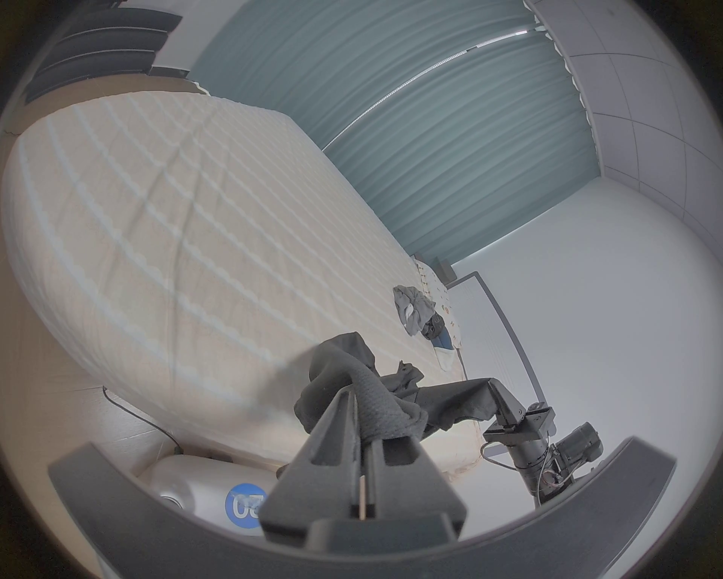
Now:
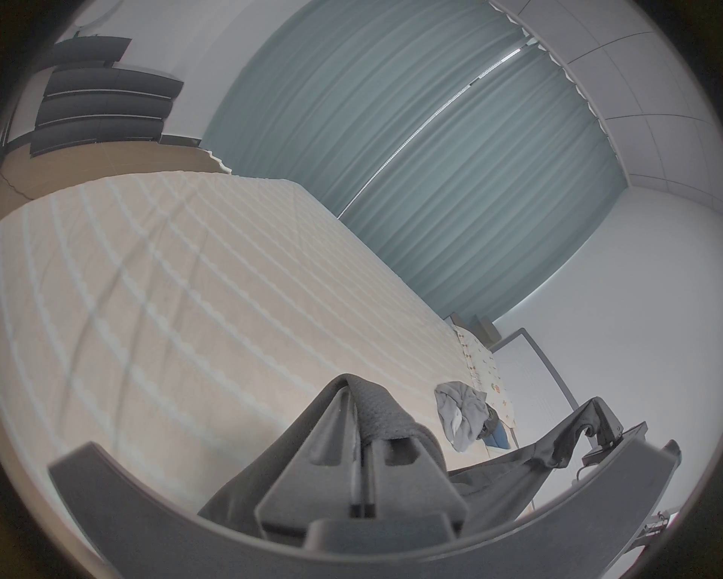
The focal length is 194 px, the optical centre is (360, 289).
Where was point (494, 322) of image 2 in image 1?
[452, 265]
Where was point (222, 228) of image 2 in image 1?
[241, 140]
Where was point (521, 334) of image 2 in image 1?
[474, 276]
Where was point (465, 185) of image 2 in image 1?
[442, 138]
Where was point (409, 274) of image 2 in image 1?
[381, 211]
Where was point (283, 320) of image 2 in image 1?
[288, 204]
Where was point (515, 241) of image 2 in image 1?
[480, 195]
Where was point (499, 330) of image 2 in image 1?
[456, 272]
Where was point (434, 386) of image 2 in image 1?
[393, 287]
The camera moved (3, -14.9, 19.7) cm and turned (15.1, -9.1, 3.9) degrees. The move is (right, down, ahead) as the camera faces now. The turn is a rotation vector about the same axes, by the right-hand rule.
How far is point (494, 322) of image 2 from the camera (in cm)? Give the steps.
In image 1: (452, 265)
Lens distortion: too large to triangulate
Depth ≈ 163.0 cm
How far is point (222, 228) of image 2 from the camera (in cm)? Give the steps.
In image 1: (241, 140)
Lens distortion: too large to triangulate
Depth ≈ 40.9 cm
